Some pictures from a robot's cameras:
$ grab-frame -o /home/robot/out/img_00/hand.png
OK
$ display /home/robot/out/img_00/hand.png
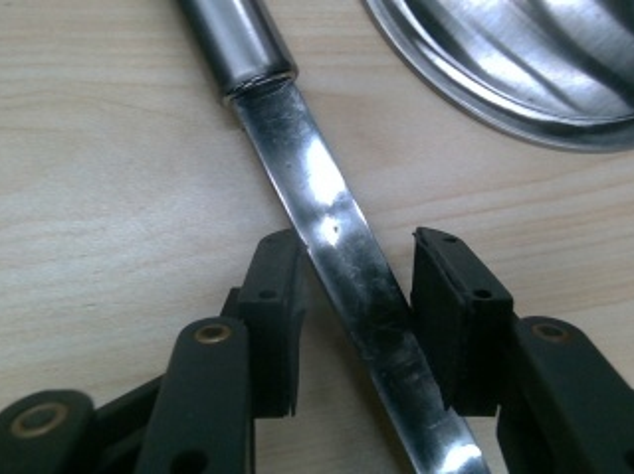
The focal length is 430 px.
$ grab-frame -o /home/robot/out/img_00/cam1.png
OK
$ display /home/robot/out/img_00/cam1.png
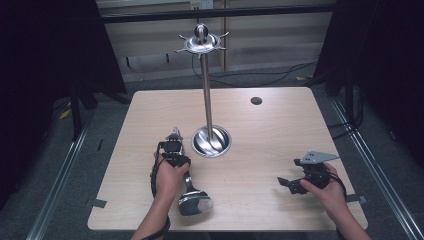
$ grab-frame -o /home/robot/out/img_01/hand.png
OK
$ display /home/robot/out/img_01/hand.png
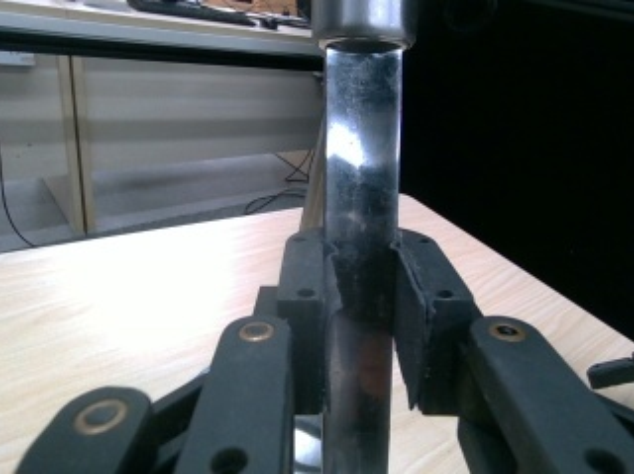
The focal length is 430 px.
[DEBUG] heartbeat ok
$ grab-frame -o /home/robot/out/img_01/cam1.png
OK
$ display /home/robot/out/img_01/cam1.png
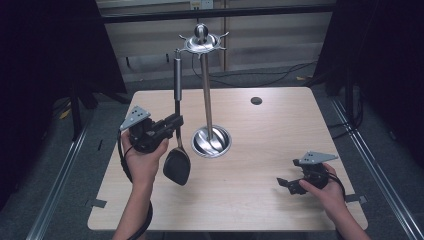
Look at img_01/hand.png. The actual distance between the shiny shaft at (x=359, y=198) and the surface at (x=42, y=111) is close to 152 cm.
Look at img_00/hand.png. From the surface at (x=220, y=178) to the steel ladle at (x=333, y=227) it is 4 cm.
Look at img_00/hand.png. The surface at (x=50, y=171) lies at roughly 11 cm from the camera.
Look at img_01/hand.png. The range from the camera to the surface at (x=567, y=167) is 116 cm.
